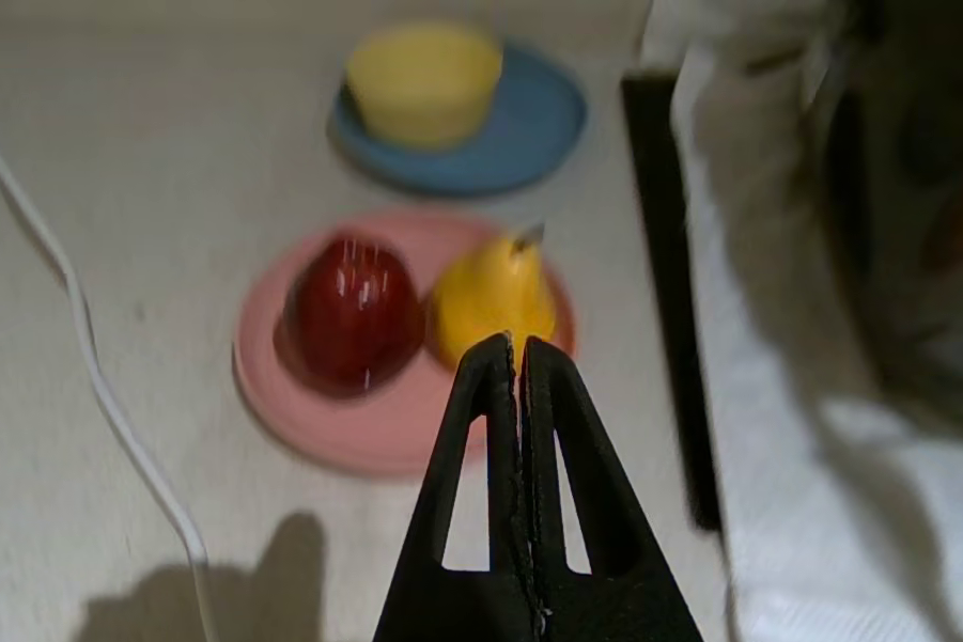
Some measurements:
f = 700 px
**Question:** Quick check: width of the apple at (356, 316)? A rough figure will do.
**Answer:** Best guess: 7 cm.

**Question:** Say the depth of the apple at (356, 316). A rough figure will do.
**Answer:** Somewhere near 35 cm.

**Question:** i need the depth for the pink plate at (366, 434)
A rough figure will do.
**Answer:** Depth: 39 cm.

